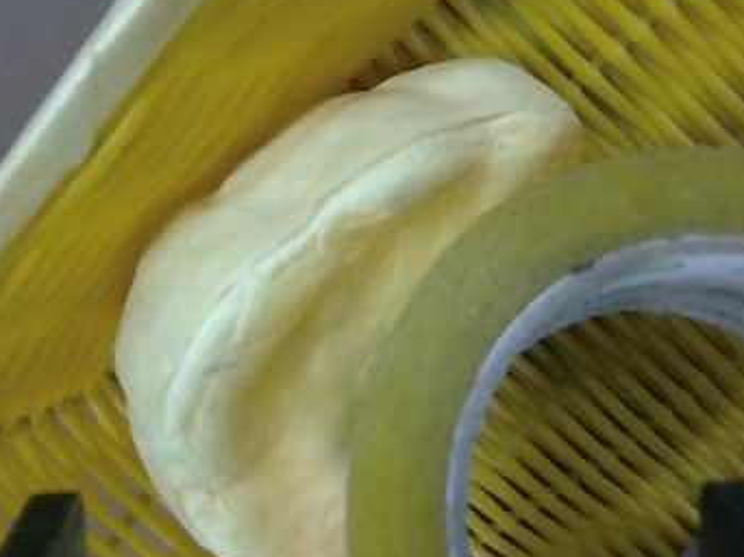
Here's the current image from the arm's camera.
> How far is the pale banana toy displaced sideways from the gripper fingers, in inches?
left 0.5 inches
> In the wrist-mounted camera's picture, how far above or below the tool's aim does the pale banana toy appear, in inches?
up 1.1 inches
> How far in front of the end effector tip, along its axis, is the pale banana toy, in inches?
0.3 inches
